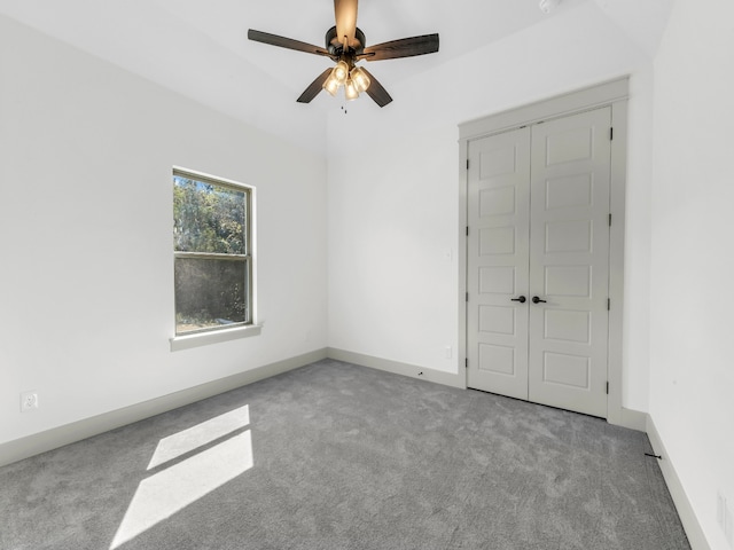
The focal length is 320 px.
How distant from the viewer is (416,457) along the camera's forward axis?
2160 mm

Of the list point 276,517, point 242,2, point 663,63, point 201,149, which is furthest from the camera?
point 201,149

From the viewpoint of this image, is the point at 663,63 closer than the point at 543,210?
Yes

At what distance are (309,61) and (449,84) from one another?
4.88 ft

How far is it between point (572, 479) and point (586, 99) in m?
2.86

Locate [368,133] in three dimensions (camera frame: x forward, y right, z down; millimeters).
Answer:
(4070, 22, -1795)

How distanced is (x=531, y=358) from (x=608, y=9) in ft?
9.17

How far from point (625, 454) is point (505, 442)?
0.76 metres

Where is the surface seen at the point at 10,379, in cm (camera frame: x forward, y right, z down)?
(209, -232, 68)

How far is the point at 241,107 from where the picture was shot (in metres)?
3.43

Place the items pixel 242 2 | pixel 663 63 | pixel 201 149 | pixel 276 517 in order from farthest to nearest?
pixel 201 149
pixel 242 2
pixel 663 63
pixel 276 517

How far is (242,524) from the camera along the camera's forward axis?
5.20ft

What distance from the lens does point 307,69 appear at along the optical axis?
11.5 feet

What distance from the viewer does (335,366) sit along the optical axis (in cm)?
421

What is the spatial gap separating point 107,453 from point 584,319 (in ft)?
12.4

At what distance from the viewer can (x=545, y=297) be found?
291cm

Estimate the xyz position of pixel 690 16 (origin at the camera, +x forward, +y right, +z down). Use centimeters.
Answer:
(167, 168, -134)

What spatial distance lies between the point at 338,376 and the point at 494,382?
172 cm

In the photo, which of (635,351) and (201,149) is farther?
(201,149)

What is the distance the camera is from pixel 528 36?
2.88m

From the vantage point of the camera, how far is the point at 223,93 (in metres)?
3.26

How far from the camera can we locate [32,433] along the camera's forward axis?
2.17 meters

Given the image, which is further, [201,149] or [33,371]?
[201,149]
